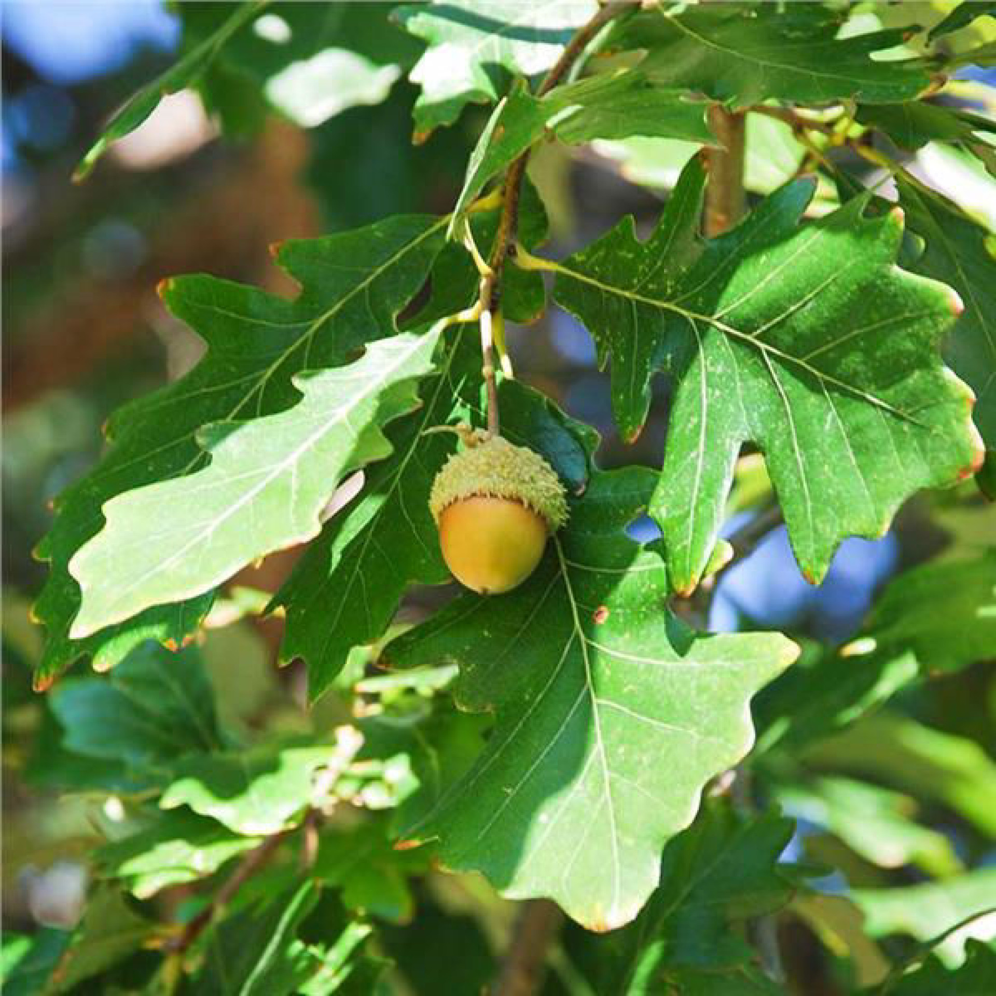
Q: What distance is the acorn cap from the camera at? [inches]
A: 15.7
Q: Is the brown twig at (725, 173) farther from the camera than the acorn at (495, 511), or is it the other way around?
A: brown twig
Q: Is it more than 40 in from the camera to the spot at (530, 556)? True or false?
A: false
Q: How far apart, point to point, are the thin twig at (228, 891) and the acorn at (495, 511)? [inches]
A: 5.7
Q: Along the viewing direction, how far away is the sunlit leaf at (589, 715)? [inches]
A: 15.5
Q: From the camera's viewpoint, is the spot at (476, 520) closer in than the spot at (175, 730)? True or false?
A: true
Q: Determine whether the thin twig at (228, 891) is positioned at a distance of less than 49 in from the camera. True or false?
A: true
Q: distance camera the spot at (469, 669)
[inches]
A: 16.1
